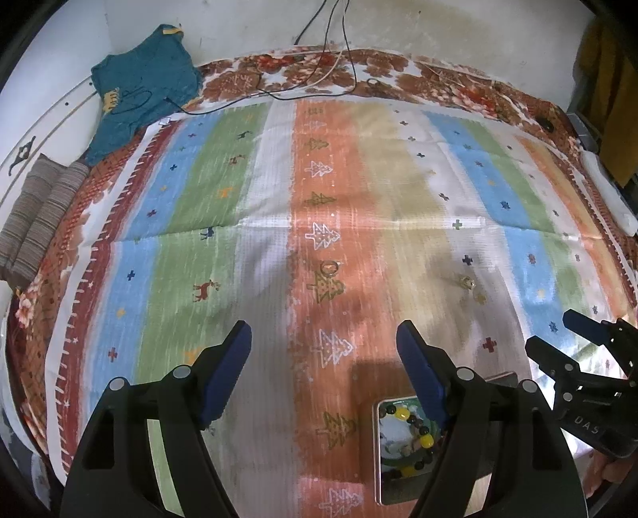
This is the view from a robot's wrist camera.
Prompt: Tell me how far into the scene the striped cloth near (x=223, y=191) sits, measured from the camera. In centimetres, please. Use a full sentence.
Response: The striped cloth near (x=223, y=191) sits 33.5 cm from the camera.

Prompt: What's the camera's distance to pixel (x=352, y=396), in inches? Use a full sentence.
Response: The distance from the camera to pixel (x=352, y=396) is 8.1 in.

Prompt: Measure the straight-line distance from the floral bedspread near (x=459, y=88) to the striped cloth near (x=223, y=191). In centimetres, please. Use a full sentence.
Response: distance from the floral bedspread near (x=459, y=88) to the striped cloth near (x=223, y=191) is roughly 81.5 cm

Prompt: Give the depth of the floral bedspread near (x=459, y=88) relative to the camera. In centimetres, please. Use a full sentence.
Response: The camera sees the floral bedspread near (x=459, y=88) at a depth of 57.6 cm.

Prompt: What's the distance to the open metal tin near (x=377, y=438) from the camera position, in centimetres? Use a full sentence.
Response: Measured from the camera, the open metal tin near (x=377, y=438) is 13.6 cm away.

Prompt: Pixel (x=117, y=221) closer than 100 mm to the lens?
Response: no

